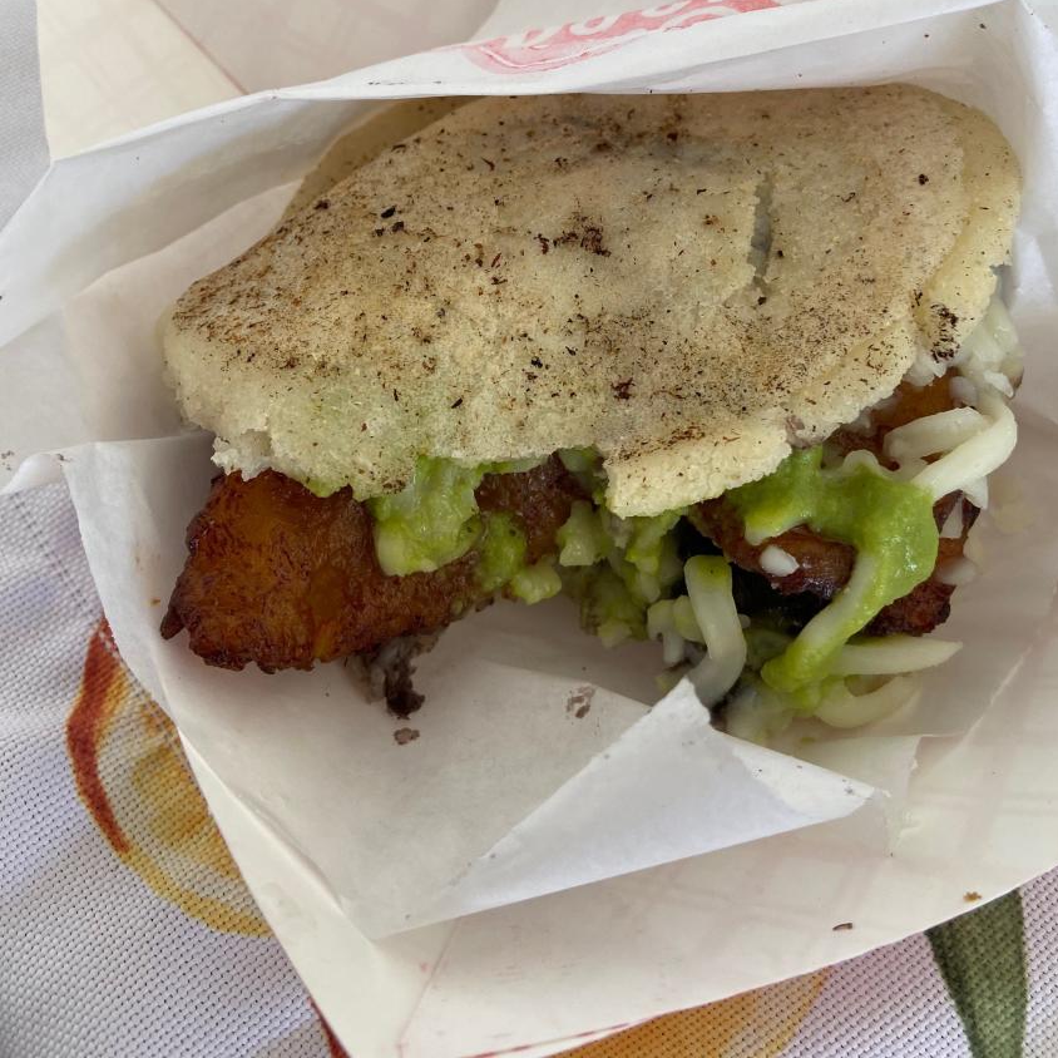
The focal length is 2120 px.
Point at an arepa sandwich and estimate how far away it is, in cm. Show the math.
Location: (618, 386)
Opposite edges: (213, 450), (1009, 335)
Span in the image = sqrt((1009 - 213)^2 + (450 - 335)^2) = 804 px
True span: about 10.5 cm
Depth = focal length * true span / span in the image = 2120 * 10.5 / 804 = 27.7 cm
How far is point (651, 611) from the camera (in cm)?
28.5
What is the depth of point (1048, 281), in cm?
28.9
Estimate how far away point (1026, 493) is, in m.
0.30
